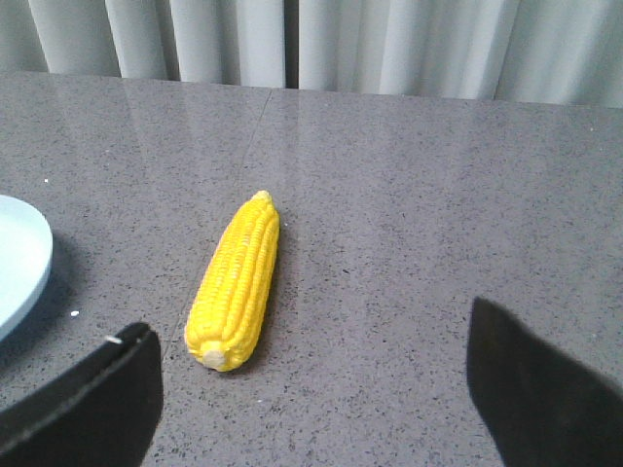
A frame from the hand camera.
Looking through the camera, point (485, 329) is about 107 mm away.
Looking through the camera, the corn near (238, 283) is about 327 mm away.
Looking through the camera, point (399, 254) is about 424 mm away.
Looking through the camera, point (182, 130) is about 588 mm away.
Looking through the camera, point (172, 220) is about 455 mm away.
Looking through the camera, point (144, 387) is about 105 mm away.
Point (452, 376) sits 330 mm from the camera.
